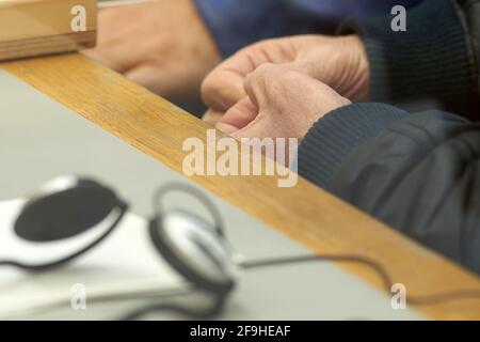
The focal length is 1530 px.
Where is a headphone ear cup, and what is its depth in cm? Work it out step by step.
Position in the image: (194, 250)
Edge pixels: (155, 217), (234, 286)
Apparent size = √((234 - 155)² + (286 - 217)²) = 105 px
Actual size ≈ 5.0 cm
Distance = focal length × actual size / apparent size = 1530 × 5.0 / 105 = 72.9 cm
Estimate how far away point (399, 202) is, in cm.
80.1
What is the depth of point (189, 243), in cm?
72.3
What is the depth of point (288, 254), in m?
0.76
